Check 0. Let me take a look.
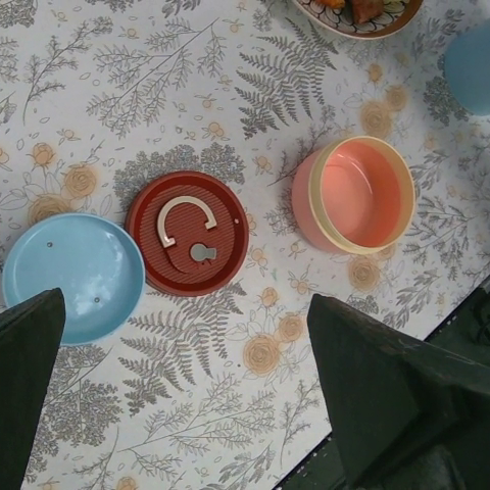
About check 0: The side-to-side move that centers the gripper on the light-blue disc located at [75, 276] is 9.6cm to the left.
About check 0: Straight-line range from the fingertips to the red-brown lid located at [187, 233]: 25.3cm.
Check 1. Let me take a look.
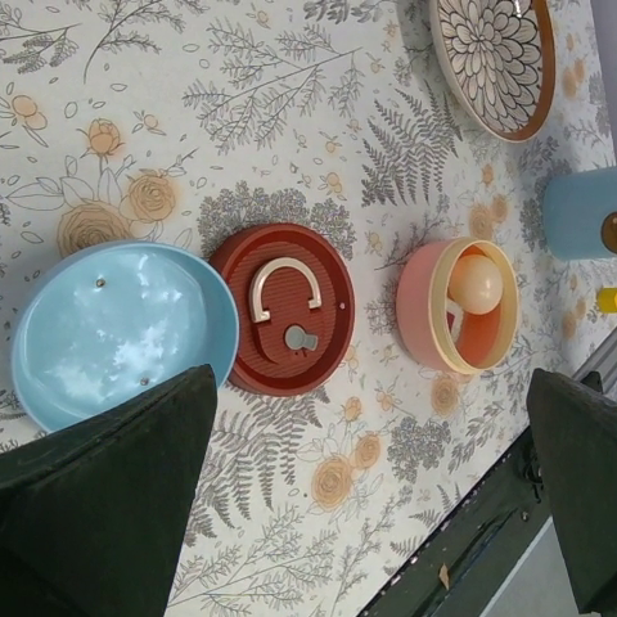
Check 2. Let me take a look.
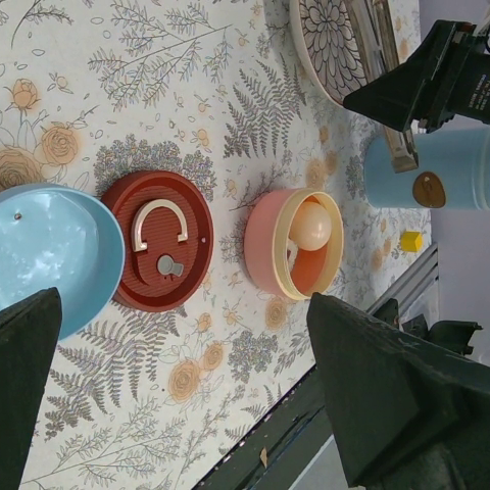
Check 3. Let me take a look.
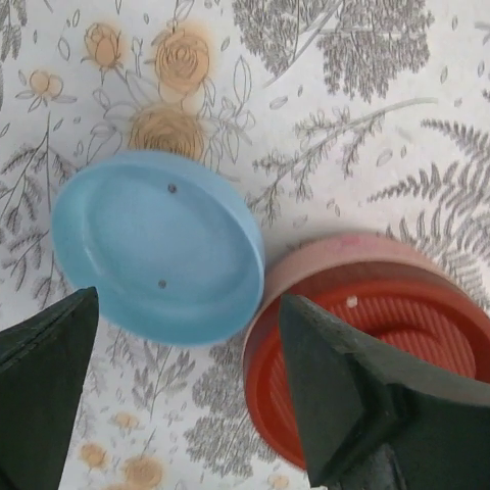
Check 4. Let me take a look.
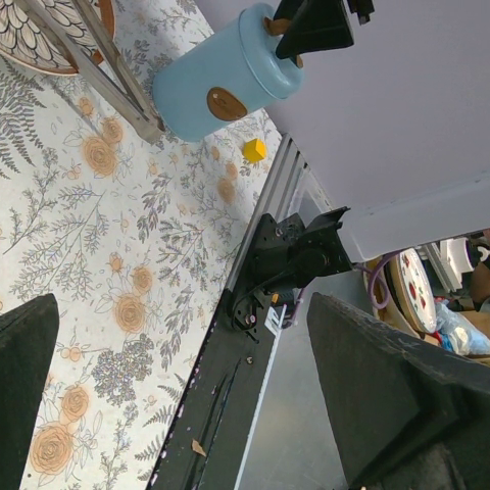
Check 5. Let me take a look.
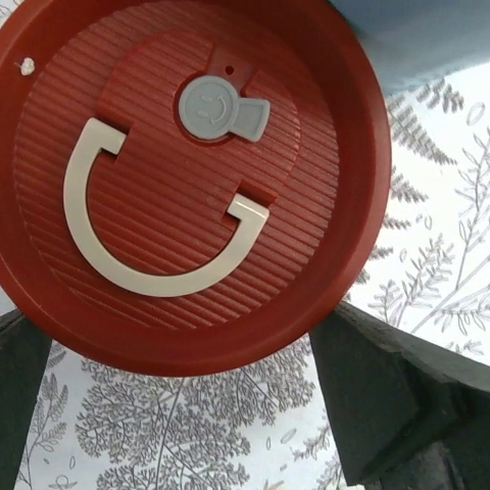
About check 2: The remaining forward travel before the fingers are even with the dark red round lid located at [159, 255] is 14.4cm.
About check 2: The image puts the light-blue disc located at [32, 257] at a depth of 28.8cm.
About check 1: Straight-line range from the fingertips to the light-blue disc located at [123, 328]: 19.8cm.
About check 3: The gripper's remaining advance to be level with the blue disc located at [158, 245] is 7.5cm.
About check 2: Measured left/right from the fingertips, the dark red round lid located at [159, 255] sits 2.3cm to the left.
